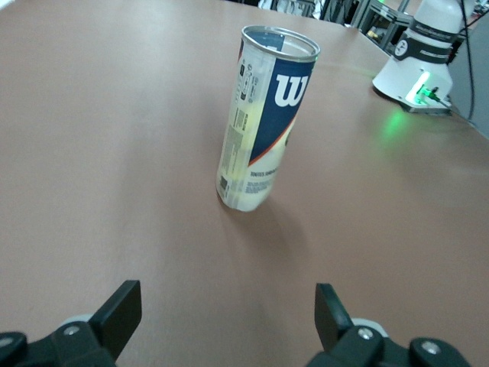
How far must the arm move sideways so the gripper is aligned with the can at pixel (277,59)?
right by 3.8 centimetres
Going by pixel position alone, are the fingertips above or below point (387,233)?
below
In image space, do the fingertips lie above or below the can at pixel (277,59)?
below
